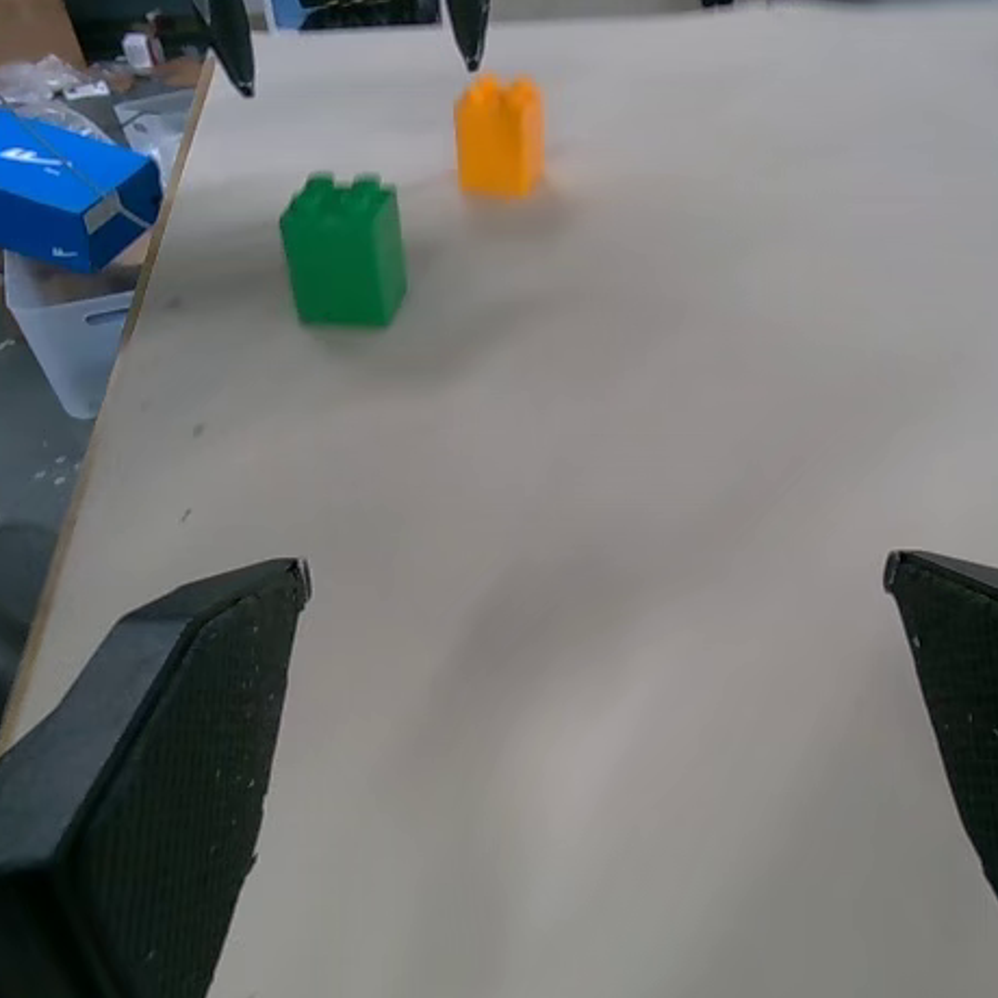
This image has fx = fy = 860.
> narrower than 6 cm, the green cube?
Yep.
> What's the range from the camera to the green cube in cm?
About 26.7 cm.
